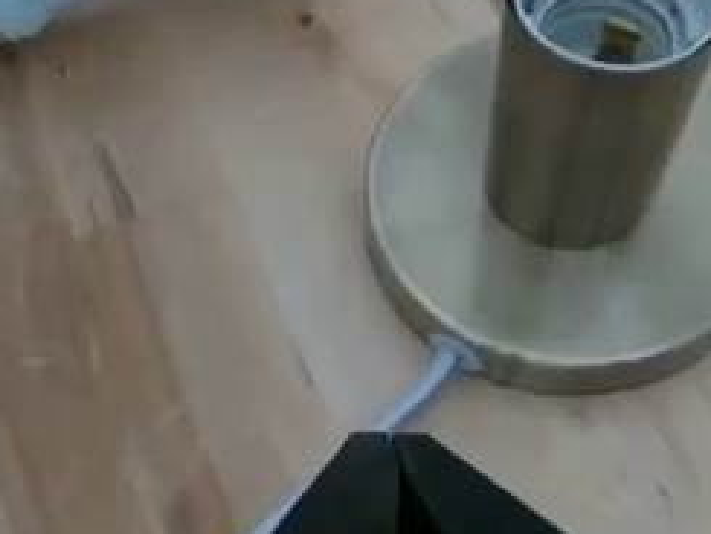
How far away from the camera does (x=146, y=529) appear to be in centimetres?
20.3

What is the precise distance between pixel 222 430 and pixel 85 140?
96 millimetres

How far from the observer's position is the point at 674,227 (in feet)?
0.738

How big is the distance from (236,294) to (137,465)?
48 mm

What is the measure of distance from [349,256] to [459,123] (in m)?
0.044

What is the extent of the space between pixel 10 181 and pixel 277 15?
9.0 cm

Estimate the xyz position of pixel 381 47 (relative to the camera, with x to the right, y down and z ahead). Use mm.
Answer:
(7, -62, 268)

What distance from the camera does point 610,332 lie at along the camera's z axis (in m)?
0.210

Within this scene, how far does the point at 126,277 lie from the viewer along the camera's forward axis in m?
0.235

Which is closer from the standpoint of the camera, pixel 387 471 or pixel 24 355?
pixel 387 471

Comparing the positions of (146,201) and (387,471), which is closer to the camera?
(387,471)

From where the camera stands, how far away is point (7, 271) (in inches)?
9.33

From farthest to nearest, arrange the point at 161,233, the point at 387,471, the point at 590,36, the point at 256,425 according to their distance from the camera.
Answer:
the point at 161,233
the point at 256,425
the point at 590,36
the point at 387,471

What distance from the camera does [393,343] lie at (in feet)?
0.732

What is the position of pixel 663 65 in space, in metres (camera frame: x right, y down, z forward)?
(0.054, -0.035, 0.168)

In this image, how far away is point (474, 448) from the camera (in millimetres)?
209

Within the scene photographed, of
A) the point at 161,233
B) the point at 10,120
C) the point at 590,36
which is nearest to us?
the point at 590,36

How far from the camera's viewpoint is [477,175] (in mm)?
230

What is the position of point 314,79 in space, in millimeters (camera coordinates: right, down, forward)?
(-12, -52, 263)

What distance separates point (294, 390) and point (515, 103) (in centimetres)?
8.2

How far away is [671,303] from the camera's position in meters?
0.215

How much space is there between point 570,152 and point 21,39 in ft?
0.567

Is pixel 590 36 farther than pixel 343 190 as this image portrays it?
No
